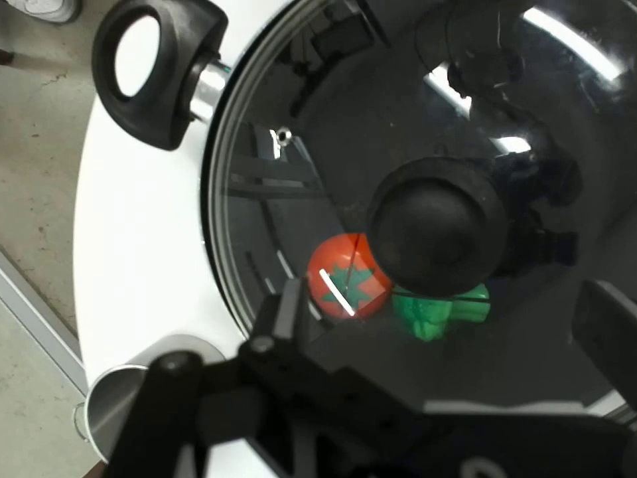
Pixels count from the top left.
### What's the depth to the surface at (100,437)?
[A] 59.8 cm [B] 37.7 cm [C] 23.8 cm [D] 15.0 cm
[B] 37.7 cm

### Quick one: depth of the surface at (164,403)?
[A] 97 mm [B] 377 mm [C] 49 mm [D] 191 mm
[A] 97 mm

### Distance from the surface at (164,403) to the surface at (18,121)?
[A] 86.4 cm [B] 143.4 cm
[B] 143.4 cm

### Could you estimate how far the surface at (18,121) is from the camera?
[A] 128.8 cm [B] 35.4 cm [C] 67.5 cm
[A] 128.8 cm

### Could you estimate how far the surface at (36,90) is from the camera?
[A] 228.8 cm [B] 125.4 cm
[B] 125.4 cm

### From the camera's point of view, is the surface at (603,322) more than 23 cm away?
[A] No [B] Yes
[A] No

